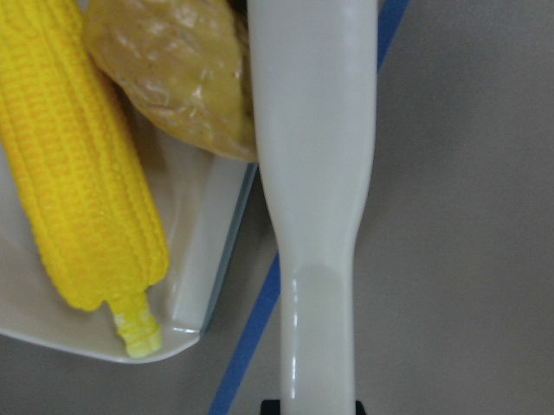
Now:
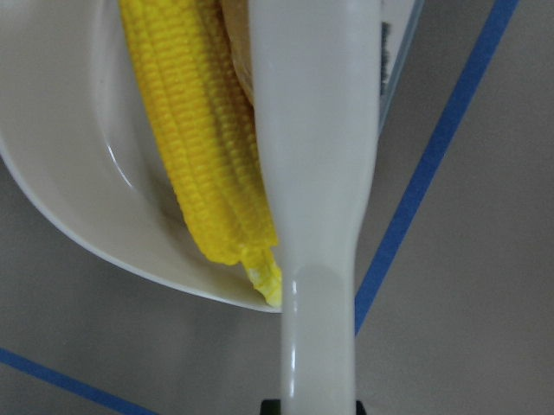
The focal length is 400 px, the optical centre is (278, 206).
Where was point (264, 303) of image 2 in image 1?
[122, 352]
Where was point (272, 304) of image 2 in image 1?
[132, 354]
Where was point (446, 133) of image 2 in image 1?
hidden
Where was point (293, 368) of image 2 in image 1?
moved
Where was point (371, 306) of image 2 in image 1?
[255, 349]
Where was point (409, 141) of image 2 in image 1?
hidden
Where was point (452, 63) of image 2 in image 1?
hidden
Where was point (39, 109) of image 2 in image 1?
out of view
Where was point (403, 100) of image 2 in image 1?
hidden
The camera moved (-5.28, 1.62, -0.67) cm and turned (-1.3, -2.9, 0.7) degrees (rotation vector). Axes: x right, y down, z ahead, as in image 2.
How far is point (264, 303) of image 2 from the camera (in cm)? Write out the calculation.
In image 1: (122, 352)
Lens distortion: small
Corrected for the turn = (122, 352) rotated by (1.3, 2.9, -0.7) degrees = (148, 341)
Parallax in x = 148 - 264 = -116 px
Pixels from centre = 148 - 278 = -130 px
Depth = (focal length * move right - pixels from centre * move ahead) / parallax = (400 * (-5.28) - (-130) * (-0.67)) / (-116) = (-2112 - 87.1) / (-116) = -2199.1 / (-116) = 19.0 cm
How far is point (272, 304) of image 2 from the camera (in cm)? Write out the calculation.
In image 1: (132, 354)
Lens distortion: small
Corrected for the turn = (132, 354) rotated by (1.3, 2.9, -0.7) degrees = (157, 343)
Parallax in x = 157 - 272 = -115 px
Pixels from centre = 157 - 278 = -121 px
Depth = (focal length * move right - pixels from centre * move ahead) / parallax = (400 * (-5.28) - (-121) * (-0.67)) / (-115) = (-2112 - 81.07) / (-115) = -2193.07 / (-115) = 19.1 cm
